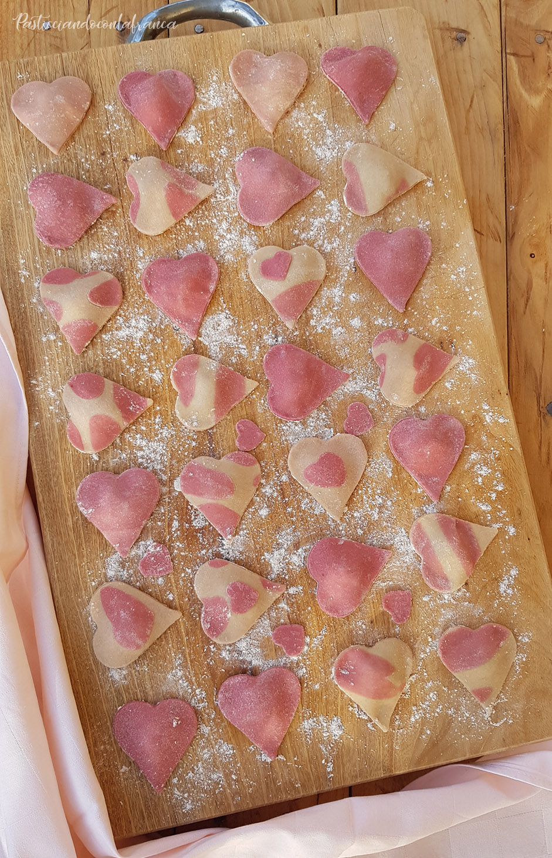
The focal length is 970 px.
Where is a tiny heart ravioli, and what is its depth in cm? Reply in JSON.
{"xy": [261, 705], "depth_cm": 67.1}
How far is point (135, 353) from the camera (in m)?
0.700
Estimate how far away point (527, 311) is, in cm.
78.6
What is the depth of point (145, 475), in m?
0.688
